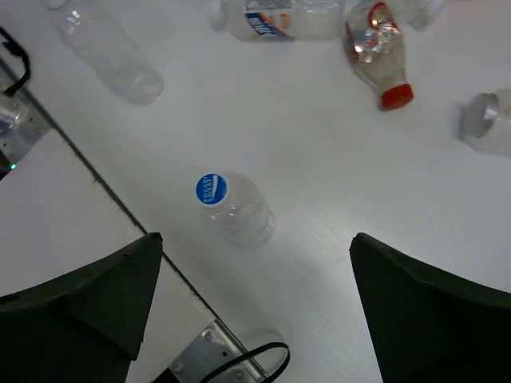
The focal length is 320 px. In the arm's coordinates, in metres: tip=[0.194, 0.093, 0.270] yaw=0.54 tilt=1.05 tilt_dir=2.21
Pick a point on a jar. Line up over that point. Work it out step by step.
Jar: at (487, 116)
Where the gripper would land: (293, 250)
Offset right in the image: about 0.235 m
Offset up in the image: about 0.151 m
Image right, in the arm's axes = (cos(yaw), sin(yaw)) = (cos(0.54), sin(0.54)) = (0.858, 0.514)
Image up, in the arm's axes = (-sin(yaw), cos(yaw)) = (-0.514, 0.858)
Move = offset right * image right + offset up * image up = 0.235 * (0.858, 0.514) + 0.151 * (-0.514, 0.858) = (0.124, 0.250) m
New position = tip + move = (0.194, 0.093) + (0.124, 0.250) = (0.318, 0.343) m
Distance to move = sqrt(0.124^2 + 0.250^2) = 0.279 m
Already lined up (within 0.02 m)? 0.279 >= 0.02, so no
